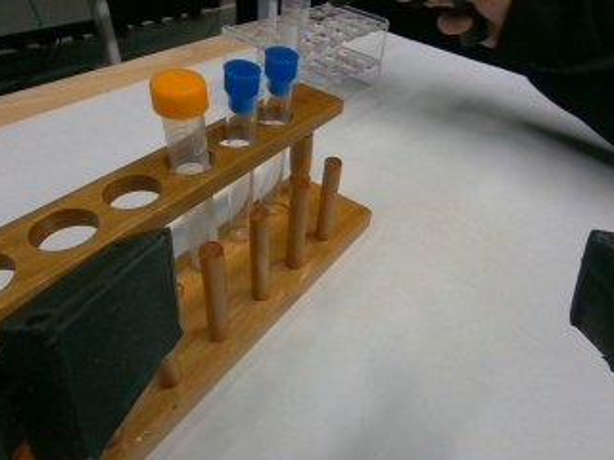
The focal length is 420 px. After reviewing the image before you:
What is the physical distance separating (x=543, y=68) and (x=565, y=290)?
203 mm

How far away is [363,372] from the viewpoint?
21.3 cm

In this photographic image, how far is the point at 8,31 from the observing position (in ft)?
4.901

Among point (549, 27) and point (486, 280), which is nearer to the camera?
point (486, 280)

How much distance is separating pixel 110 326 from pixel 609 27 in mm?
395

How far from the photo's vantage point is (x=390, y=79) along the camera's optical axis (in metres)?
0.492

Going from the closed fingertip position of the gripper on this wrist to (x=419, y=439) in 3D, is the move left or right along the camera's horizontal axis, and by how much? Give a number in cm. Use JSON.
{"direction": "right", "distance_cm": 3.4}

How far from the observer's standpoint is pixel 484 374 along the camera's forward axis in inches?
8.42

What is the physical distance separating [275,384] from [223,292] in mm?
58

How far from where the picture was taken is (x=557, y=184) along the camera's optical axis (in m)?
0.350

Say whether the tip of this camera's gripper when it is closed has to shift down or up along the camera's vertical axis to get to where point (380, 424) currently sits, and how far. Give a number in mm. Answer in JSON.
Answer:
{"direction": "down", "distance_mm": 84}

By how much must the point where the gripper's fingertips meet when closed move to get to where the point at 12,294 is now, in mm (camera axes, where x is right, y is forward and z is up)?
(-109, 23, -12)

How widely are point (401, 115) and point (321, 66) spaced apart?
0.096 meters

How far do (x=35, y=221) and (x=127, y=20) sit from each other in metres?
2.458

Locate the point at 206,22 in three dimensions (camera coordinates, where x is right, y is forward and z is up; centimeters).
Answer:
(-57.9, 245.2, 120.7)

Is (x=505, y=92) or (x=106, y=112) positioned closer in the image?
(x=106, y=112)

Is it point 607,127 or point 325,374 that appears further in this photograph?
point 607,127

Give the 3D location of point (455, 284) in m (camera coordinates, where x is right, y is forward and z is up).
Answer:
(0.095, 0.259, -0.035)

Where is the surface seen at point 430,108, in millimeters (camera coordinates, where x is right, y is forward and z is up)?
(134, 442, 132)

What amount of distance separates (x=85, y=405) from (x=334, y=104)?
215 millimetres

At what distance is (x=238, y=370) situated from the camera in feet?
0.693

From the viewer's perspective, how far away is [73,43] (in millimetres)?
2040

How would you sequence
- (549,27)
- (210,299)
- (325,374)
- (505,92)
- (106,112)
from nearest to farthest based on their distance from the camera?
(210,299), (325,374), (549,27), (106,112), (505,92)

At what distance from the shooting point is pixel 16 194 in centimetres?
29.9

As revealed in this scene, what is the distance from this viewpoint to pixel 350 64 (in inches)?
17.55

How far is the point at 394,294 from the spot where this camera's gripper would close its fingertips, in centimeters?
14.7

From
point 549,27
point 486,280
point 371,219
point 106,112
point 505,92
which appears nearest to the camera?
point 486,280
